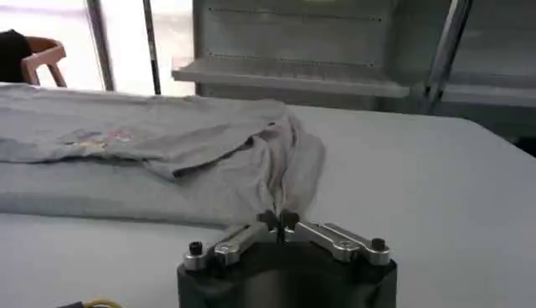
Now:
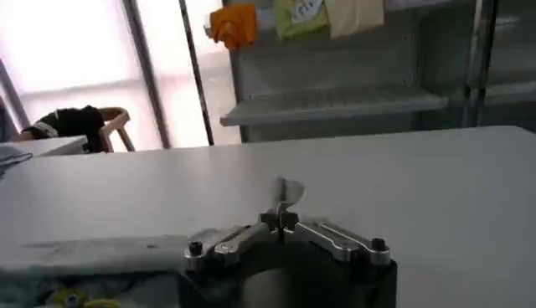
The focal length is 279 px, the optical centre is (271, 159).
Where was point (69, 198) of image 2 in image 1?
out of view
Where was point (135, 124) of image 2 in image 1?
[71, 62]
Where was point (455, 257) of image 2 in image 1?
[405, 253]
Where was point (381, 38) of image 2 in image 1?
[356, 15]
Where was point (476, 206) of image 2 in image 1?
[432, 196]
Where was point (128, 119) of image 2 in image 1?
[63, 55]
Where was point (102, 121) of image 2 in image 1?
[28, 51]
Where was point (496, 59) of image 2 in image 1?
[457, 59]
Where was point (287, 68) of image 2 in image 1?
[255, 29]
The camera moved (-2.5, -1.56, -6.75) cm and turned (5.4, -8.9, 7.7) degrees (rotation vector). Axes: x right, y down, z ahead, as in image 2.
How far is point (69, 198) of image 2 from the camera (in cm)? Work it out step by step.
In image 1: out of view, so can't triangulate
Estimated depth ≈ 48.8 cm
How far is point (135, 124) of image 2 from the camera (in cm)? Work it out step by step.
In image 1: (71, 62)
Lens distortion: small
Without the rotation = (71, 62) rotated by (-5.4, 8.9, -7.7) degrees = (126, 120)
Disparity in x = 126 - 135 = -9 px, too small to triangulate
Estimated depth ≈ 203.9 cm
